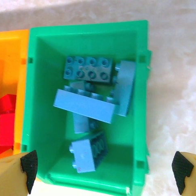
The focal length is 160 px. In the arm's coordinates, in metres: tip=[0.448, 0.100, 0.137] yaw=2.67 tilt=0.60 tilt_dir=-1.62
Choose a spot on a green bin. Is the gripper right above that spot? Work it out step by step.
Green bin: pixel (38, 102)
Spot straight below the gripper: (128, 134)
Gap right in the picture ≈ -0.085 m
Gap up in the picture ≈ 0.040 m
Picture right, in the arm's axes = (cos(yaw), sin(yaw)) = (cos(2.67), sin(2.67)) = (-0.891, 0.454)
Picture up, in the arm's axes = (-sin(yaw), cos(yaw)) = (-0.454, -0.891)
Move = gap right × picture right + gap up × picture up = -0.085 × (-0.891, 0.454) + 0.040 × (-0.454, -0.891) = (0.058, -0.074) m
Goal = tip + move = (0.448, 0.100) + (0.058, -0.074) = (0.506, 0.026) m
Length of the move = √(0.058² + (-0.074)²) = 0.094 m
Lined up (within 0.02 m)? 0.094 ≥ 0.02, so no
